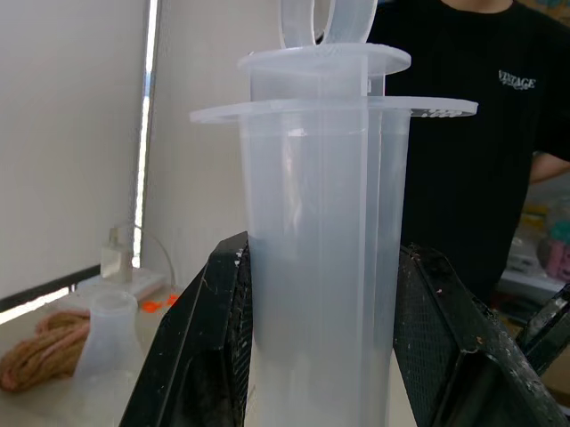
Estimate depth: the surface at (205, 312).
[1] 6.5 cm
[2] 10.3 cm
1

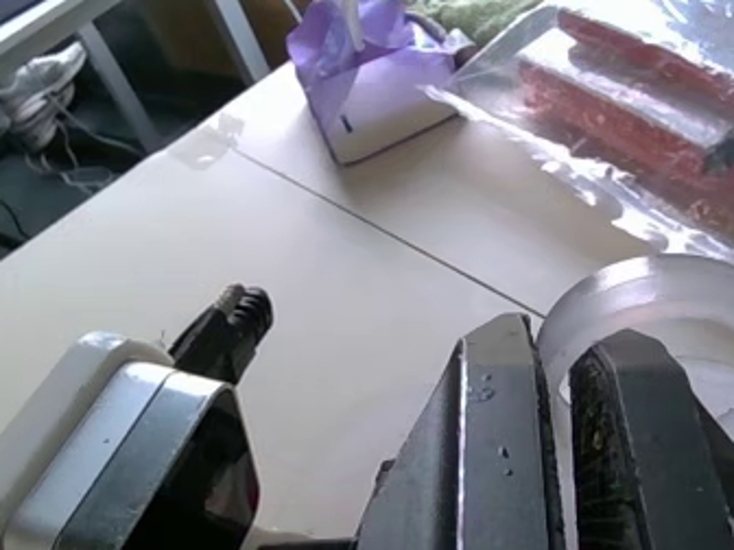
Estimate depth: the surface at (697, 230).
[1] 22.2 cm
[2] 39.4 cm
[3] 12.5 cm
2

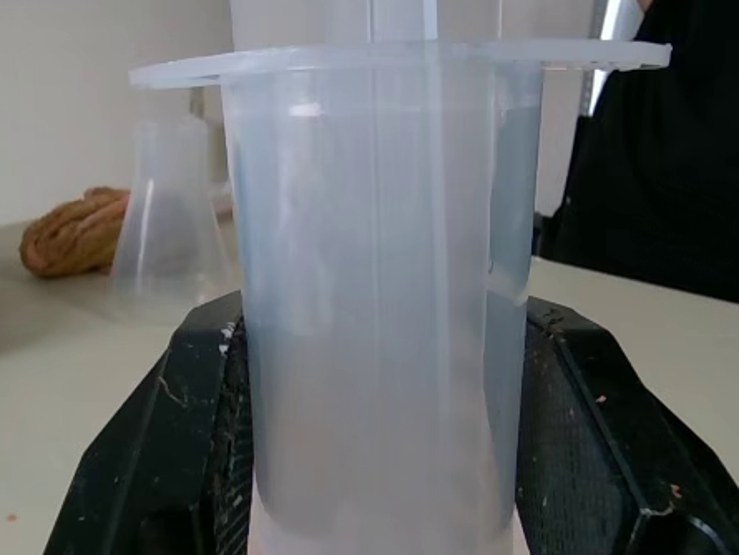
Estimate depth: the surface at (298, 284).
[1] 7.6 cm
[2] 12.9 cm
1

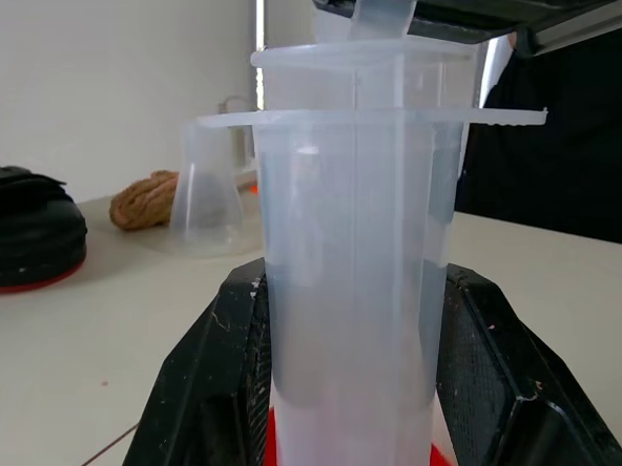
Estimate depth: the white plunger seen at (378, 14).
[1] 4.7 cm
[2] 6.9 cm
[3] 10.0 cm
2

